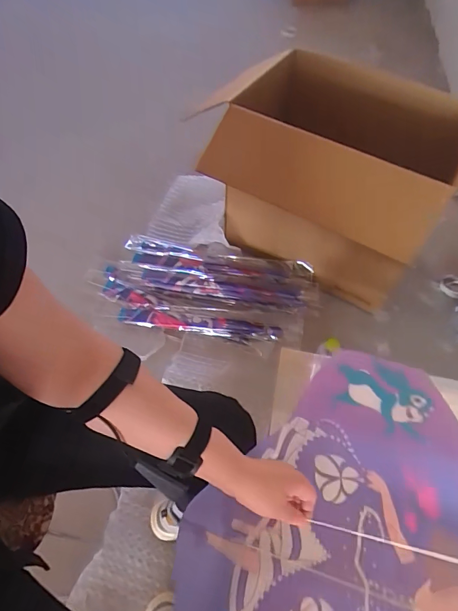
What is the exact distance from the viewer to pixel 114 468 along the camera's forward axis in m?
0.568

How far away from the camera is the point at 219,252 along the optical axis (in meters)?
1.322

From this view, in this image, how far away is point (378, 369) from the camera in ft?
2.180

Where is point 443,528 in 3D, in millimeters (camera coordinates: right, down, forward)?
(295, 307, 543)

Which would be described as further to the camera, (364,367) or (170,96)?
(170,96)

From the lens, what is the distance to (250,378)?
1.117 m

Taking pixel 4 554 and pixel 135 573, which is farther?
pixel 135 573

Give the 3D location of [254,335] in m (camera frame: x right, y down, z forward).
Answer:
(0.078, 0.092, 1.199)

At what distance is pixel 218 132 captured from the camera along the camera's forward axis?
1.115 meters

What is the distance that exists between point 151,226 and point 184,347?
0.501 meters

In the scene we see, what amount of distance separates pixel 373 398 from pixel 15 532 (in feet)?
1.840

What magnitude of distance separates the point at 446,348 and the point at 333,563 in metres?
0.911

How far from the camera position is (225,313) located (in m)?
1.215

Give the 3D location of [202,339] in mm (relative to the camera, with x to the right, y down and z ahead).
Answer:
(-79, 102, 1196)

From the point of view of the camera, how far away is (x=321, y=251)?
1158 mm

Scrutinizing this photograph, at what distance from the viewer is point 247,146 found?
1.096 m

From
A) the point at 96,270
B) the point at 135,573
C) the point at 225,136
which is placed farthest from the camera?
the point at 96,270

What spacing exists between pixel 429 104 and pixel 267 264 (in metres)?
0.658

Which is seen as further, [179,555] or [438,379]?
[438,379]

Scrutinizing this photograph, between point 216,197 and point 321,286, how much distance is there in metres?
0.518

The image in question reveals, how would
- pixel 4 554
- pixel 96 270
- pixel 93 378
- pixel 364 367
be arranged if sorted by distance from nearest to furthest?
pixel 93 378 → pixel 4 554 → pixel 364 367 → pixel 96 270

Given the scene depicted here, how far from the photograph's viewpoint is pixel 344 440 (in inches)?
23.59

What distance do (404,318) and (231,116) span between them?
2.606 ft
